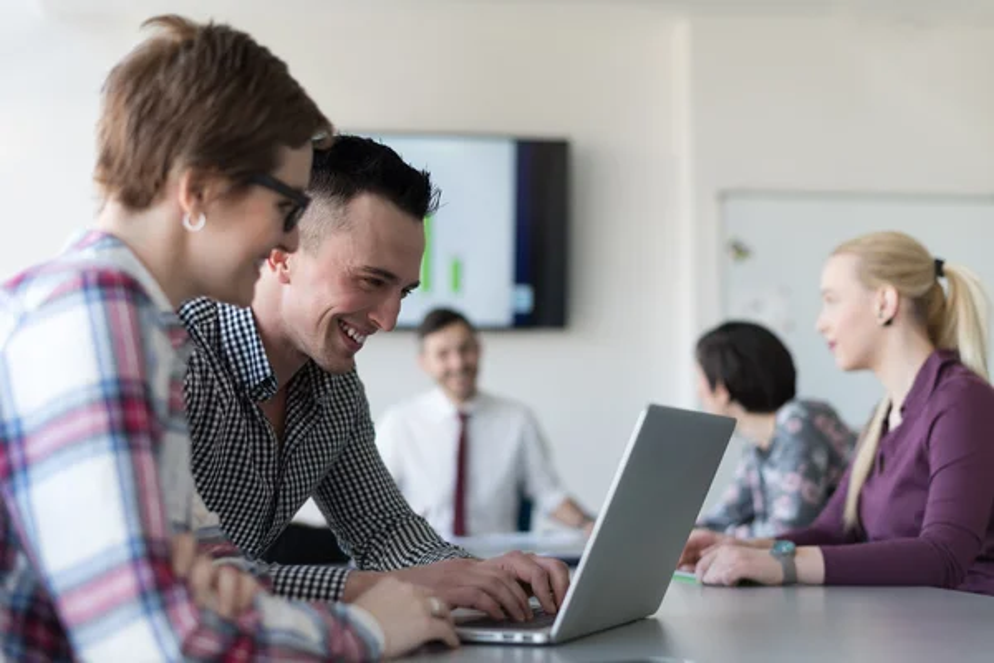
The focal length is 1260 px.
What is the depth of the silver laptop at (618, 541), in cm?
144.0
